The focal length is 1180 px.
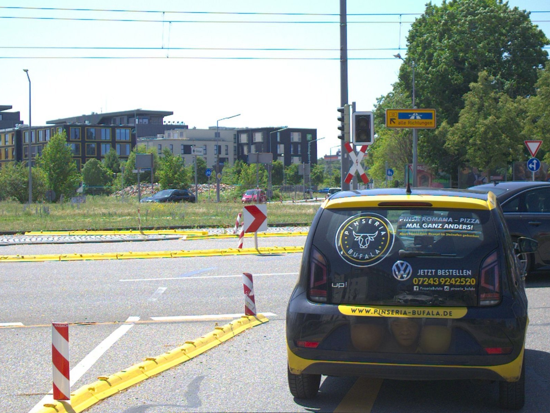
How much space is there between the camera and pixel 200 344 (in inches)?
418

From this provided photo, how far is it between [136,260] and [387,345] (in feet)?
44.8

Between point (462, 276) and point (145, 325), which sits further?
point (145, 325)

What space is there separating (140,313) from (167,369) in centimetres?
410

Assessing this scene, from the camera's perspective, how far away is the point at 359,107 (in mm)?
35507

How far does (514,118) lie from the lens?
74822 millimetres

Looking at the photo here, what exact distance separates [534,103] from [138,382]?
7092 cm

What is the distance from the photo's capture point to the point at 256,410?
804 cm

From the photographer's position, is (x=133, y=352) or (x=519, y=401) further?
(x=133, y=352)

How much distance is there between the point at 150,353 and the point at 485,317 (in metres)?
4.02

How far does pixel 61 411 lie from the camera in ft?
24.8

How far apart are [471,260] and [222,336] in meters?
4.21

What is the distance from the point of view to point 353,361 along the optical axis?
24.5ft

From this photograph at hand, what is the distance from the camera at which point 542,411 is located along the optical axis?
320 inches

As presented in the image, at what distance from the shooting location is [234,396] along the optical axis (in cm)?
849

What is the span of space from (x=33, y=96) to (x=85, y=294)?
7.70 metres

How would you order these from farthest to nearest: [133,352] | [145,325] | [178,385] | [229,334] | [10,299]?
[10,299] > [145,325] > [229,334] > [133,352] > [178,385]

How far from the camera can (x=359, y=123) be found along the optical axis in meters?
35.5

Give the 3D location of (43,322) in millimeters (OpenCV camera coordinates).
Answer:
(-2520, 1251, 12770)

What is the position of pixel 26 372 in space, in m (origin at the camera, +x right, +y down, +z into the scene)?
(-1.99, 1.32, 9.39)

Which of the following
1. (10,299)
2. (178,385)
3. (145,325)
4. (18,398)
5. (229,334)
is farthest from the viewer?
(10,299)

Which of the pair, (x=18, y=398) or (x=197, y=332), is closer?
(x=18, y=398)

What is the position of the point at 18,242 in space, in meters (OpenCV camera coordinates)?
(-5.48, 0.76, 25.07)
